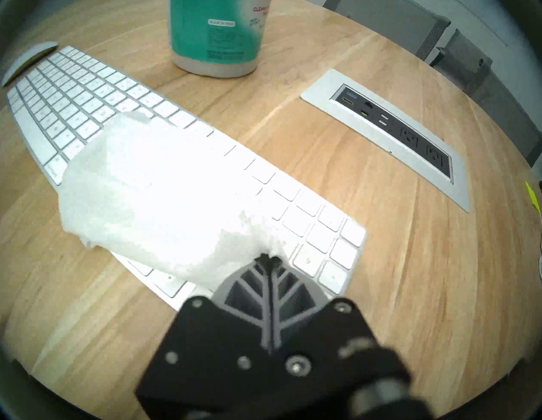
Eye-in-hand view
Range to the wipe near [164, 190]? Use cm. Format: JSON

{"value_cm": 12.3}

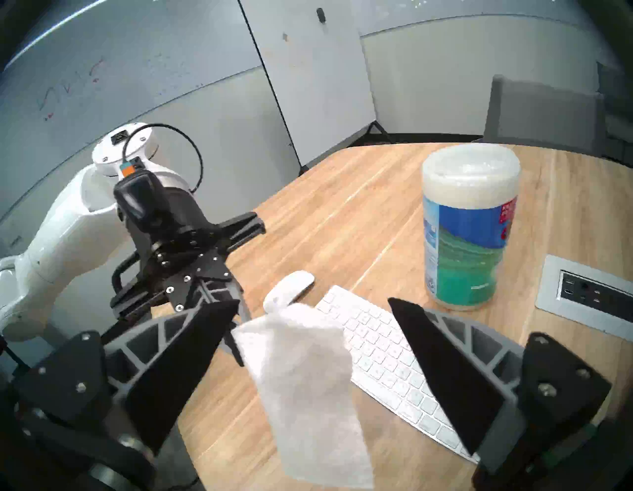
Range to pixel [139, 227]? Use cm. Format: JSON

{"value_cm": 16.5}

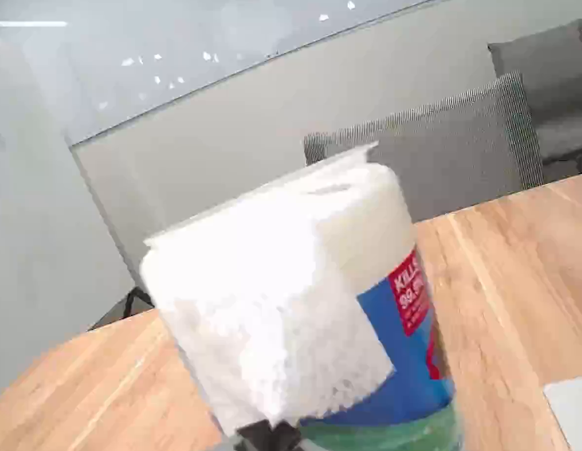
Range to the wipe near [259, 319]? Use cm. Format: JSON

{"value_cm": 11.8}

